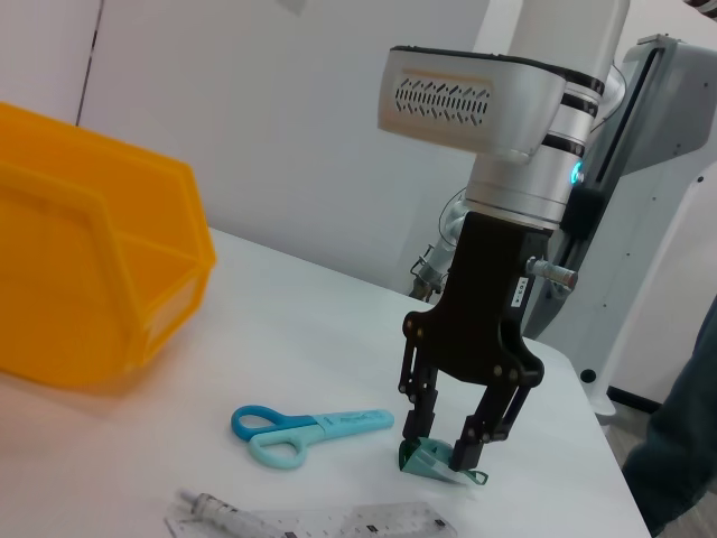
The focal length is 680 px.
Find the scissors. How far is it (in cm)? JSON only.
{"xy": [305, 430], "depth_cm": 41.1}
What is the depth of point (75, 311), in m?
0.362
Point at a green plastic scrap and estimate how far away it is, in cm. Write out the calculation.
Location: (424, 456)
Edge pixels: (439, 480), (447, 445)
Size in pixels = sqrt((447 - 439)**2 + (480 - 445)**2) = 36 px
True size ~ 2.2 cm
Distance = focal length * true size / size in pixels = 680 * 2.2 / 36 = 41.6 cm
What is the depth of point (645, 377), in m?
2.702
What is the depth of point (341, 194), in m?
0.786
